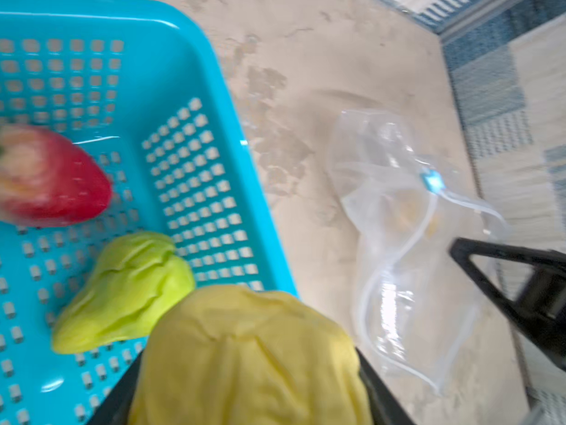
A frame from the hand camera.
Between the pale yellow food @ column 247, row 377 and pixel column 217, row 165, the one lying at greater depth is pixel column 217, row 165.
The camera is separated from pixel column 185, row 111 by 7.9 inches.
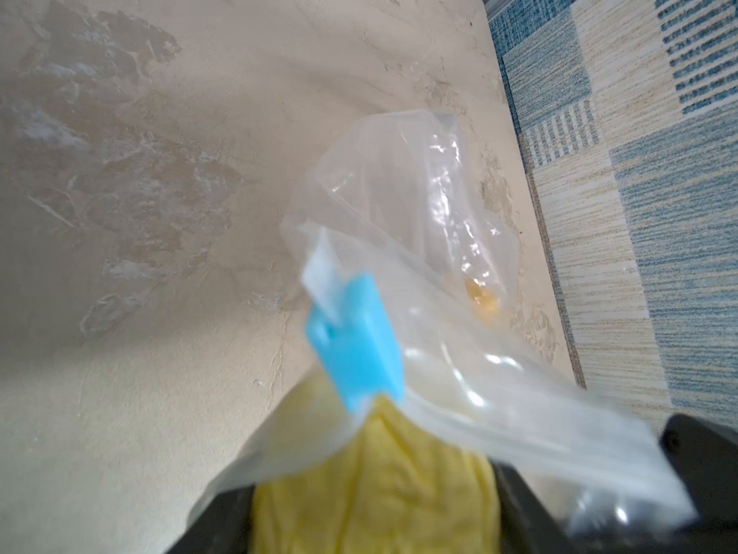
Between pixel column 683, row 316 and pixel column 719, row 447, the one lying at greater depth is pixel column 683, row 316.
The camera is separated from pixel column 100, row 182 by 6.5 inches.
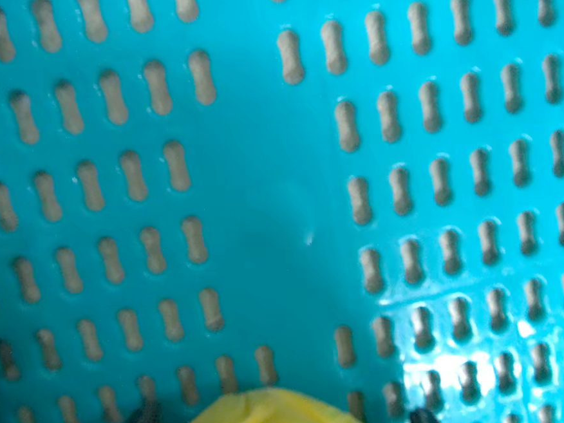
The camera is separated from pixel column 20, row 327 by 3.6 inches.
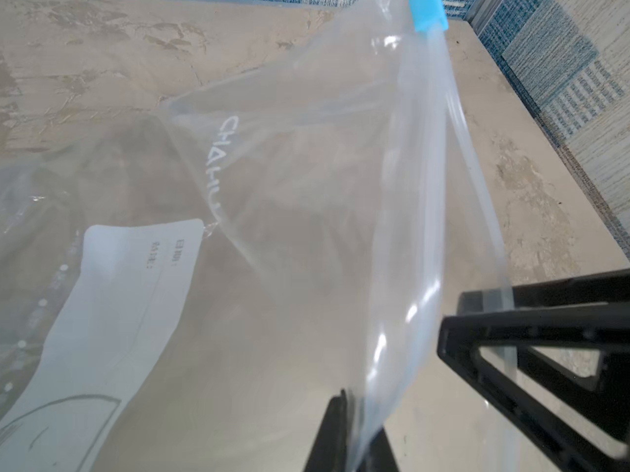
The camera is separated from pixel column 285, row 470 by 9.1 inches.
